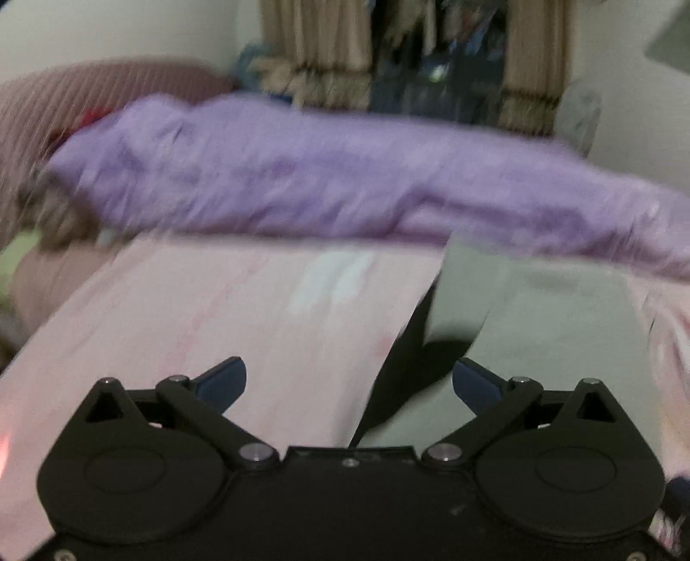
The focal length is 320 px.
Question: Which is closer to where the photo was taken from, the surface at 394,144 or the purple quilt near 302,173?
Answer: The purple quilt near 302,173

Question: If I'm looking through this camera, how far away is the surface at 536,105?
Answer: Approximately 193.0 cm

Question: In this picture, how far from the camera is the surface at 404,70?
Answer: Approximately 248.6 cm

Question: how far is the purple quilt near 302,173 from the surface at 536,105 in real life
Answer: Approximately 227.2 cm

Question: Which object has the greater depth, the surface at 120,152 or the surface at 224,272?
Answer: The surface at 120,152

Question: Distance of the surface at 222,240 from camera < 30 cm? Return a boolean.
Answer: False

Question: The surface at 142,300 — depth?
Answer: Approximately 40.9 cm

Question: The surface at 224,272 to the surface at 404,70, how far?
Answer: Approximately 286.2 cm

